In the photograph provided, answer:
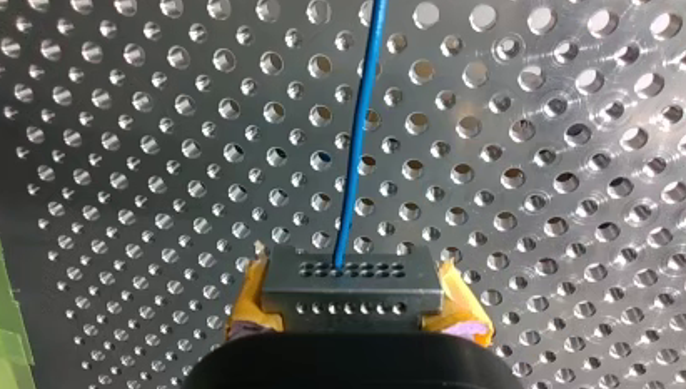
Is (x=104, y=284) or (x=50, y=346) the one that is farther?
(x=50, y=346)

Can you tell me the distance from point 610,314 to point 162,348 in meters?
0.235

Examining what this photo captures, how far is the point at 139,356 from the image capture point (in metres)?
0.296

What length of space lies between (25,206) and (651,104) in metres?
0.290

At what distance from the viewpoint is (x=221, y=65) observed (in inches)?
8.24

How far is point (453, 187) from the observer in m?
0.211

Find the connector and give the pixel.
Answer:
(353, 276)

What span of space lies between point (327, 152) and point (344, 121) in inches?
0.65

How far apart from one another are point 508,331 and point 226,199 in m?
0.147

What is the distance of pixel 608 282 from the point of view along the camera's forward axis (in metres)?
0.216

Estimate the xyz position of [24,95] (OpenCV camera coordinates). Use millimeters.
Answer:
(-147, -45, 235)

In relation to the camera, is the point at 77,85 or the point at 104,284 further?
the point at 104,284

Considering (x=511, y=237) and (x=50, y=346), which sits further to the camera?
(x=50, y=346)

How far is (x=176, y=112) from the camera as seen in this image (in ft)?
0.727

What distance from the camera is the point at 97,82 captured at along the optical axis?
0.223 m

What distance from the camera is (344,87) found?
0.668ft

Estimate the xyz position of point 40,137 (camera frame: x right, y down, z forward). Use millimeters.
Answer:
(-145, -27, 243)

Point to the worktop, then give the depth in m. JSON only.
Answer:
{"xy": [573, 161], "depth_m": 0.196}

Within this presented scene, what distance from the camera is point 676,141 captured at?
0.186m
